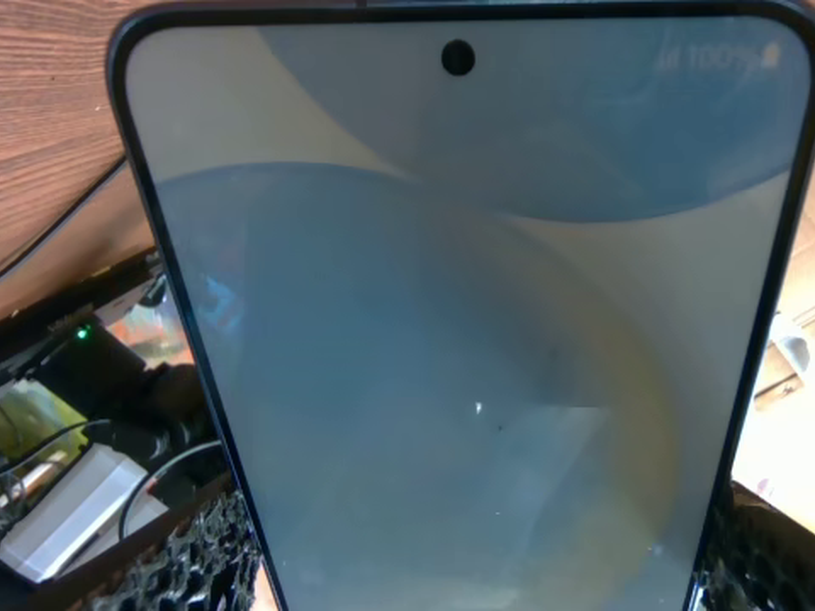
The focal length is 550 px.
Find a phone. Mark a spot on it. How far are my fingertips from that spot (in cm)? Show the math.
Where the fingertips would meet: pixel (485, 501), depth: about 9.5 cm
Phone: pixel (472, 192), depth: about 6.5 cm
Forward = object depth - fingertip depth = 6.5 - 9.5 = -3.0 cm
Right of the fingertips: about -0.1 cm
Down from the fingertips: about -4.7 cm
Straight-line distance = sqrt(forward^2 + right^2 + down^2) = sqrt((-3.0)^2 + (-0.1)^2 + (-4.7)^2) = 5.6 cm
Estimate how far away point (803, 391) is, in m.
0.997
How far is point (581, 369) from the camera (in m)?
0.076
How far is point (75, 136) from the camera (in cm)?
29.4
